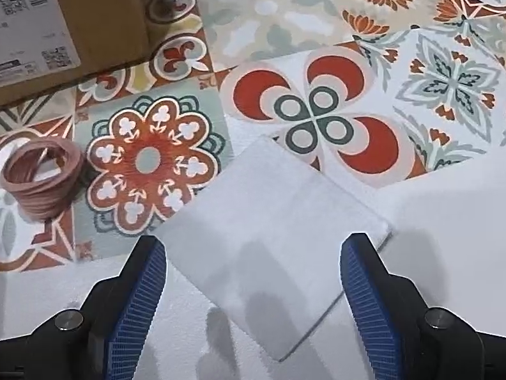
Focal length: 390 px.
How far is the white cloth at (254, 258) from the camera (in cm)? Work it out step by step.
True size ≈ 7.9 cm
Edges: (213, 303), (328, 179)
Size in pixels = sqrt((328 - 213)^2 + (303 - 179)^2) = 169 px
Distance = focal length * true size / size in pixels = 390 * 7.9 / 169 = 18.2 cm
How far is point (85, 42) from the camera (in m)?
0.214
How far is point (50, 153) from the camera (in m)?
0.212
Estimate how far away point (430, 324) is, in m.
0.073
